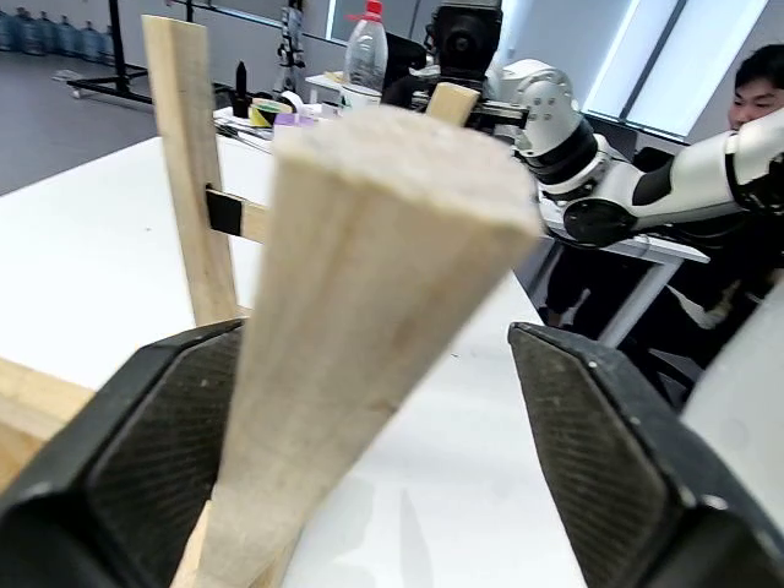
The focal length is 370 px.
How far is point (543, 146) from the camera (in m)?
0.364
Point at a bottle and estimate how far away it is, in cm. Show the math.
Pixel: (363, 70)
Edges: (345, 52), (386, 58)
Size in the image = √((386 - 345)² + (58 - 52)²) = 41 px
Real size ≈ 8.0 cm
Distance from the camera = focal length × real size / size in the image = 370 × 8.0 / 41 = 72.2 cm
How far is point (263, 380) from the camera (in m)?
0.071
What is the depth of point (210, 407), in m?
0.072
